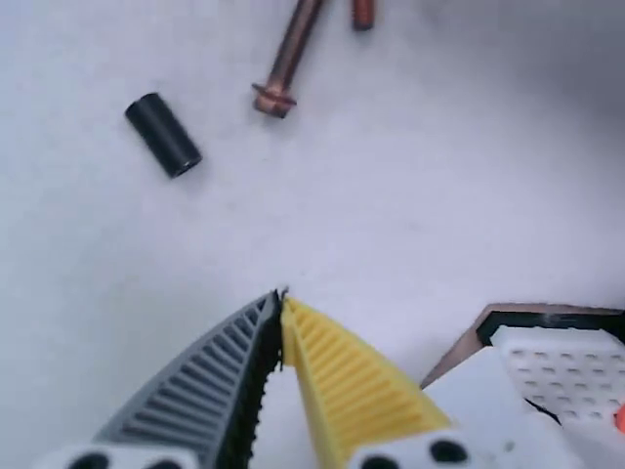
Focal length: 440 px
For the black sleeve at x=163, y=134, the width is 1.8 centimeters.
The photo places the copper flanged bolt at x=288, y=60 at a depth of 18.2 centimeters.
